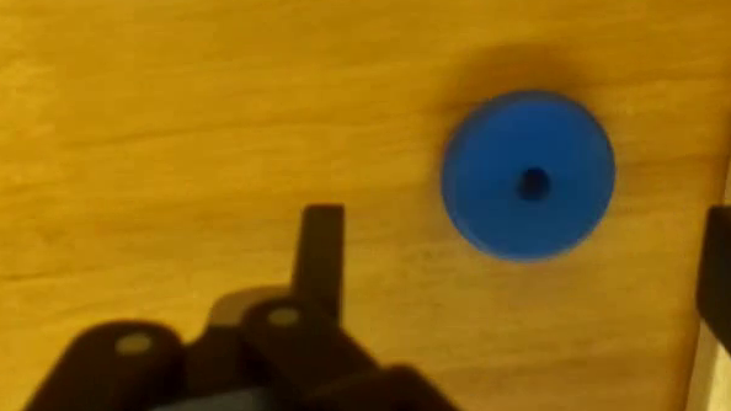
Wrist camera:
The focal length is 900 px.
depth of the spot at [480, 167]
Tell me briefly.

The spot at [480, 167] is at a depth of 19.9 centimetres.

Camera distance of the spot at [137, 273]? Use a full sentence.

The spot at [137, 273] has a depth from the camera of 21.6 centimetres.

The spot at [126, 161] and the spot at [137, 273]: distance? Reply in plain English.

Straight-line distance, the spot at [126, 161] to the spot at [137, 273]: 2.8 centimetres.

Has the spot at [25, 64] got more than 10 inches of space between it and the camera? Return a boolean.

False

